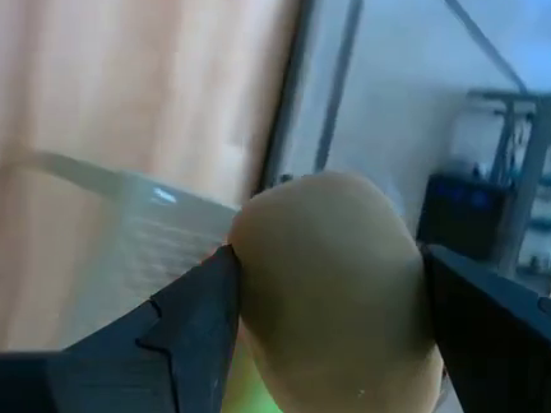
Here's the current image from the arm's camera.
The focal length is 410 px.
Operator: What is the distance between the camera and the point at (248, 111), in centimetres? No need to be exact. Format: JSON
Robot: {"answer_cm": 43}
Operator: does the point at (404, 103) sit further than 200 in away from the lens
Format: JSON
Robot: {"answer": false}
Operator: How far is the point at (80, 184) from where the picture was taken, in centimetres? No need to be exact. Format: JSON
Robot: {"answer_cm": 33}
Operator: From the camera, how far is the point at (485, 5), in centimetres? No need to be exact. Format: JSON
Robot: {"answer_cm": 253}
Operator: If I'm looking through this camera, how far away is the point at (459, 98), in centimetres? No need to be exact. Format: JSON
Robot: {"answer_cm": 265}
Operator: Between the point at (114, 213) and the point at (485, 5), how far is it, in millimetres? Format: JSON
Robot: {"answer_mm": 3006}
